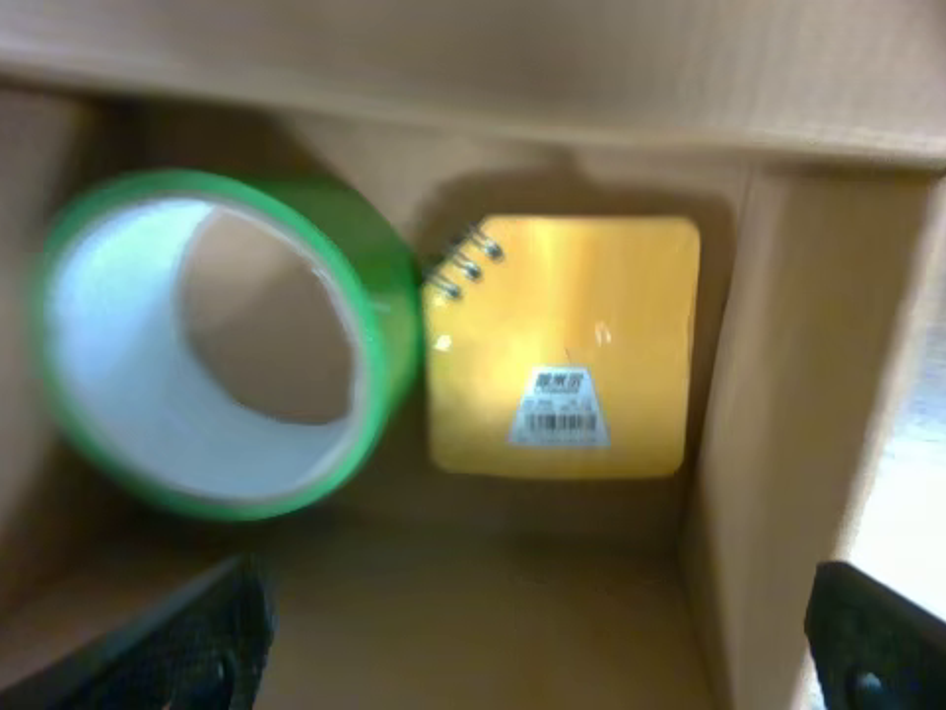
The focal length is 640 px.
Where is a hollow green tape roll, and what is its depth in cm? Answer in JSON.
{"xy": [221, 462], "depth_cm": 18.5}
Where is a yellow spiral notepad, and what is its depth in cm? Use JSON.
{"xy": [558, 294], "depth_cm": 18.5}
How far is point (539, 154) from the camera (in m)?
0.190
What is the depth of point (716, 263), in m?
0.196
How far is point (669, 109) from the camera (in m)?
0.092
